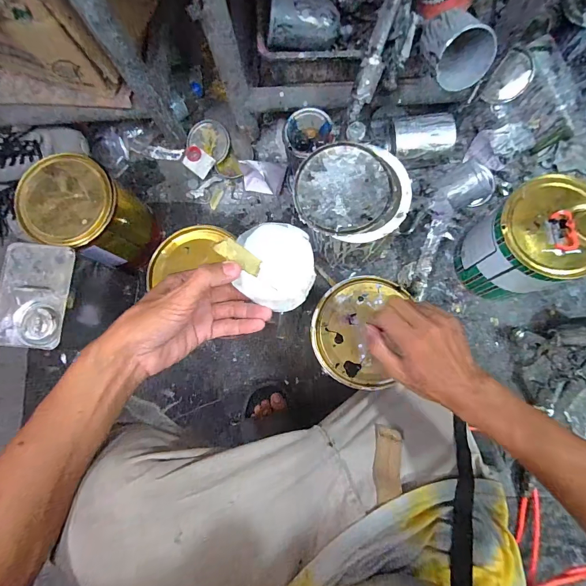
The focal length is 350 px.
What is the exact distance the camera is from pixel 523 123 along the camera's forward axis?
67.6cm

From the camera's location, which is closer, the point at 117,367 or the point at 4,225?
the point at 117,367

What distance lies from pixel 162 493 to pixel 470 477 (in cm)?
41.0

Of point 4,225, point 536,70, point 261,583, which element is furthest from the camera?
point 4,225

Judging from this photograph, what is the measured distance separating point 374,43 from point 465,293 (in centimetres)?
47.8

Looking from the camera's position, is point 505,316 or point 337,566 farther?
point 505,316

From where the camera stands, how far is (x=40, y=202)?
56.7 centimetres

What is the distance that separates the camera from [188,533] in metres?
0.302

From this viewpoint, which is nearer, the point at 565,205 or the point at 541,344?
the point at 565,205

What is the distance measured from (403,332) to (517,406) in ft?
0.432

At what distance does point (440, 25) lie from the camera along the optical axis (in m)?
0.484

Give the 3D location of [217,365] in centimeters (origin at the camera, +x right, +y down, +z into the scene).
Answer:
(-15.8, 15.0, 72.8)

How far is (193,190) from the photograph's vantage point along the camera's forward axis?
0.780 m

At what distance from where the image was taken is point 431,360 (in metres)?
0.373

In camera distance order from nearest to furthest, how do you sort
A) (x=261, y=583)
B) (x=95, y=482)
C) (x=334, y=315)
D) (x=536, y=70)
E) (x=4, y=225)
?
1. (x=95, y=482)
2. (x=261, y=583)
3. (x=334, y=315)
4. (x=536, y=70)
5. (x=4, y=225)

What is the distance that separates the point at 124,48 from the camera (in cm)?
54.2

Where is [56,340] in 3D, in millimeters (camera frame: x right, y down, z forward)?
(-353, 71, 522)

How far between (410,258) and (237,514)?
0.575 metres

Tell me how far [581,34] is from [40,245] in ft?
3.113

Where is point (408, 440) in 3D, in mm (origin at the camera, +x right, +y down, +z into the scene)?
(161, 207, 489)

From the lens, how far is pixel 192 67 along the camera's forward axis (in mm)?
789

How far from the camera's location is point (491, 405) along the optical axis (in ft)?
1.181

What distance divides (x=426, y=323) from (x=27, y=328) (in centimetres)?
55.5
